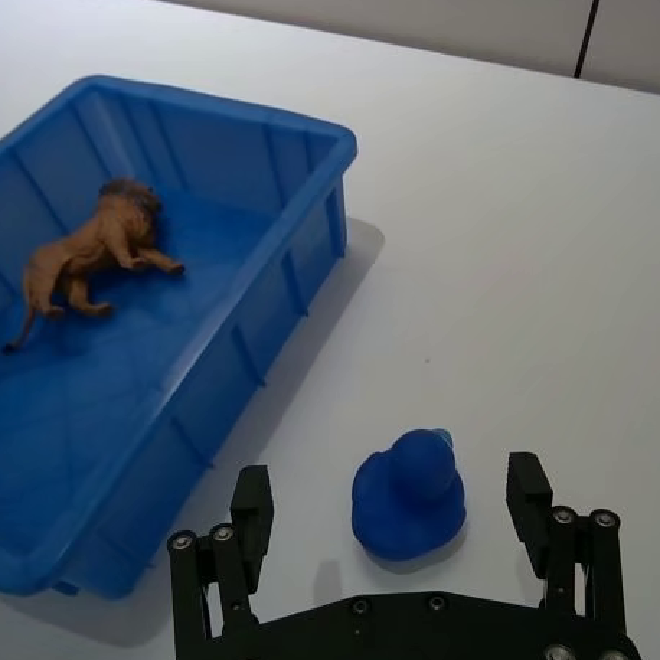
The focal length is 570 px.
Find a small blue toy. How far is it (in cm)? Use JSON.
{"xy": [408, 487], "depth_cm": 21.1}
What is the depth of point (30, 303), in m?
0.29
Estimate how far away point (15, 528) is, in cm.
24.2
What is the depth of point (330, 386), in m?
0.28
